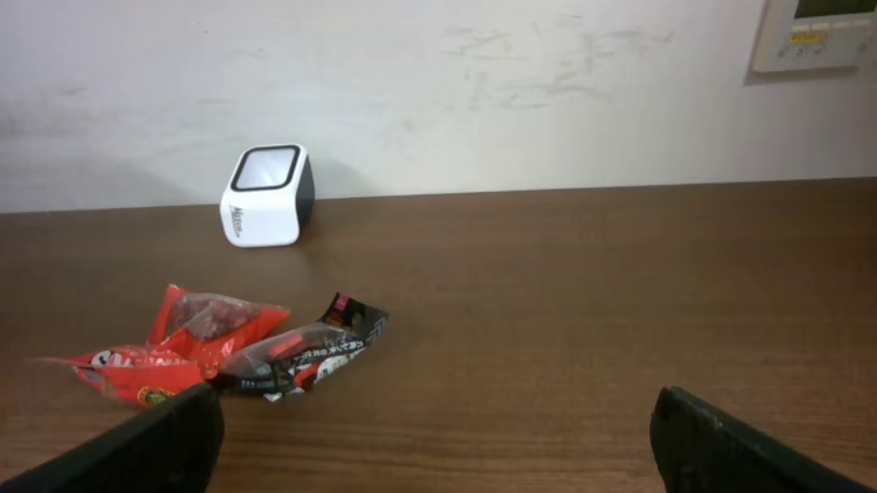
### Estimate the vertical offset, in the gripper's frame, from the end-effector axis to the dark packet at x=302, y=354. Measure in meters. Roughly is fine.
You'd move 0.13 meters down.

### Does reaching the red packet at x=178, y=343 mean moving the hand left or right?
Left, as far as I can tell.

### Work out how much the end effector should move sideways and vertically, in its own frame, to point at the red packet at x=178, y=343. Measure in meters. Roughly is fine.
The gripper should go 0.19 meters left and 0.13 meters down.

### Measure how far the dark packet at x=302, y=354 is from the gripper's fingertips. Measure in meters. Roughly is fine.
0.25 meters in a straight line.

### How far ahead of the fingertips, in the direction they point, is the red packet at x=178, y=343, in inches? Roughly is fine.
Around 7 inches to go.

